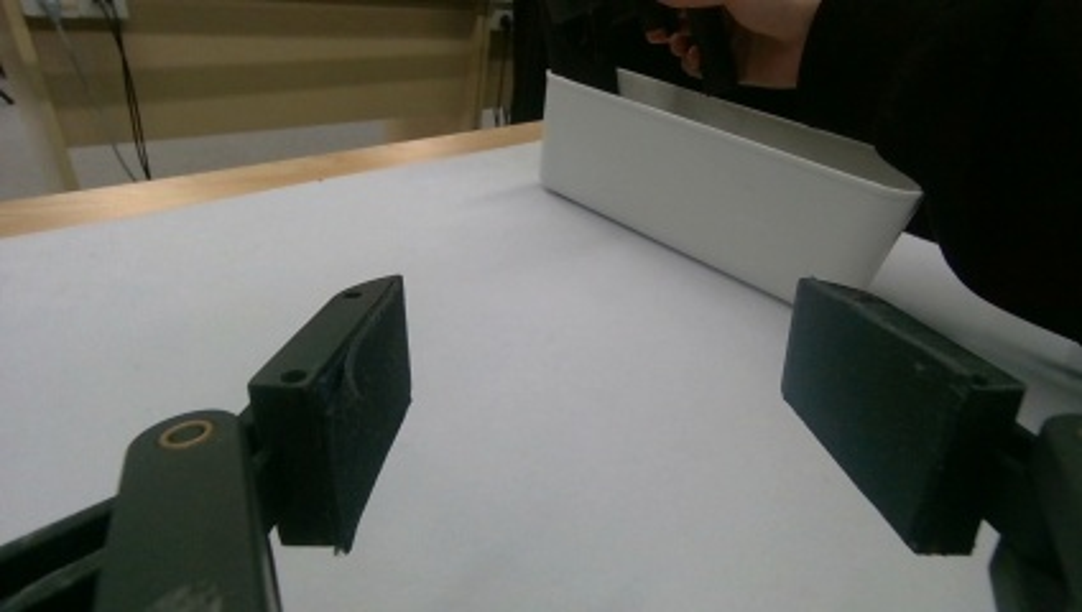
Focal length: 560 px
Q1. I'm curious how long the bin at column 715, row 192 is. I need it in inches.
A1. Approx. 10 in

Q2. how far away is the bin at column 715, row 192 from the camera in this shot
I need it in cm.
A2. Approx. 37 cm

